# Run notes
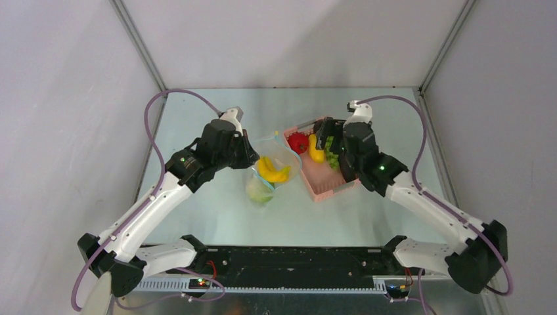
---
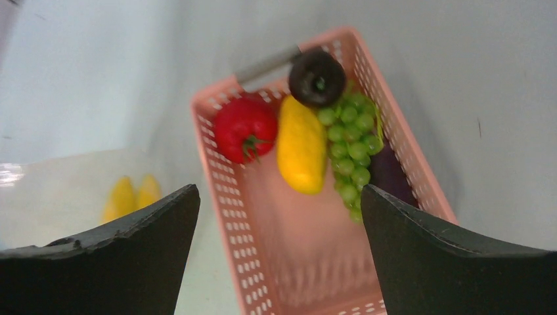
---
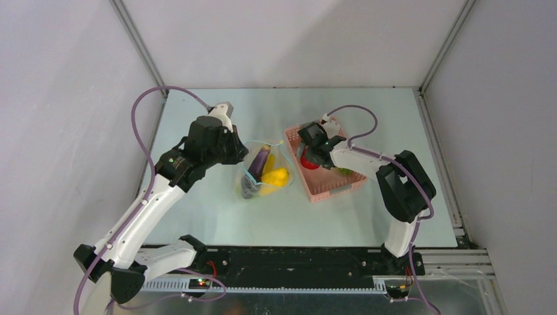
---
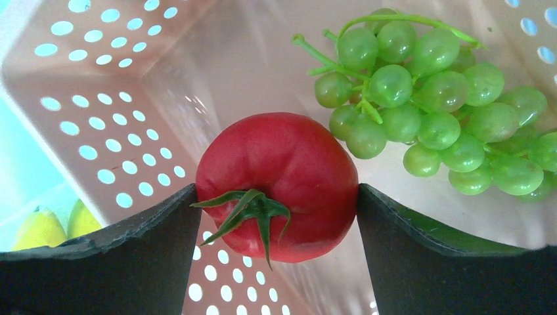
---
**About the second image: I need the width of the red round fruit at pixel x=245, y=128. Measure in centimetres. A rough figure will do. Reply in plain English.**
About 8cm.

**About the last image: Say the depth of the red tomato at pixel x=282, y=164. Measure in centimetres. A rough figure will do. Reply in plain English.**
That's 12cm.

